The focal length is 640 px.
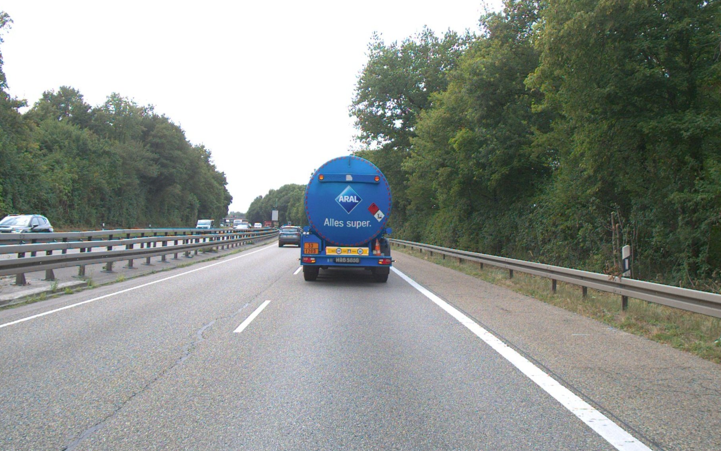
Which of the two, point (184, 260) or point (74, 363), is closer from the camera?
point (74, 363)

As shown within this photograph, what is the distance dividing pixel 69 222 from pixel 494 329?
55.8 meters

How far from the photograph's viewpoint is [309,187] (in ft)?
55.1

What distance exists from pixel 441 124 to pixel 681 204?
1972 centimetres

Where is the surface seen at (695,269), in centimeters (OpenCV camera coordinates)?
(895, 112, 1703)

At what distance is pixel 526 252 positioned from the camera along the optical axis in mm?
28491

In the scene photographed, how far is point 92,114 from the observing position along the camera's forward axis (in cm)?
7779

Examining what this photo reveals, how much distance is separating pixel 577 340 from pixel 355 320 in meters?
3.64

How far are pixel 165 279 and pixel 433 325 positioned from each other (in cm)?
1181

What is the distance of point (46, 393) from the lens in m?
5.71

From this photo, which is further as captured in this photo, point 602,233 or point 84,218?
point 84,218

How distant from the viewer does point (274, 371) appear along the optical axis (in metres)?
6.72

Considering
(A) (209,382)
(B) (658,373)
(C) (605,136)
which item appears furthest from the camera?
(C) (605,136)

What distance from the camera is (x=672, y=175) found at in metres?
16.1

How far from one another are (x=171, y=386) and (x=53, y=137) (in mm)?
69390

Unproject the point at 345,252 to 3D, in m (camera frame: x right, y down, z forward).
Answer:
(-0.40, 0.66, 16.40)

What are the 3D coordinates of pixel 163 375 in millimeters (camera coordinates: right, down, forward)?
(-1991, 1446, 6475)

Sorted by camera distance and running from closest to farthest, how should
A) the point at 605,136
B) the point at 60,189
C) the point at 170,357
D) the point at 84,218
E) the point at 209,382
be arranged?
the point at 209,382, the point at 170,357, the point at 605,136, the point at 60,189, the point at 84,218

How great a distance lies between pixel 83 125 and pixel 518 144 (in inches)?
2495

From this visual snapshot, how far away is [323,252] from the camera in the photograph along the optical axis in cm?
1680

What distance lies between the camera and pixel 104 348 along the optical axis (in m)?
7.91

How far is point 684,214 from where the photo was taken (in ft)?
51.4
